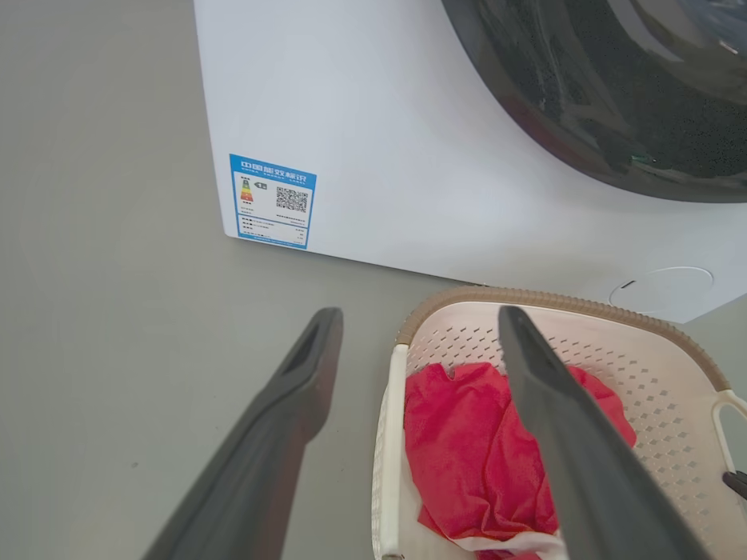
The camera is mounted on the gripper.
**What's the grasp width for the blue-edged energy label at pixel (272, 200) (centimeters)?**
7.4 centimeters

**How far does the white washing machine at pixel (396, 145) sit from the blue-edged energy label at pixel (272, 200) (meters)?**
0.137 meters

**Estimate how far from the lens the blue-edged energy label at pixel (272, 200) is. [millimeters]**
378 millimeters

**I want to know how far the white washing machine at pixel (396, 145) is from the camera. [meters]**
0.329 meters

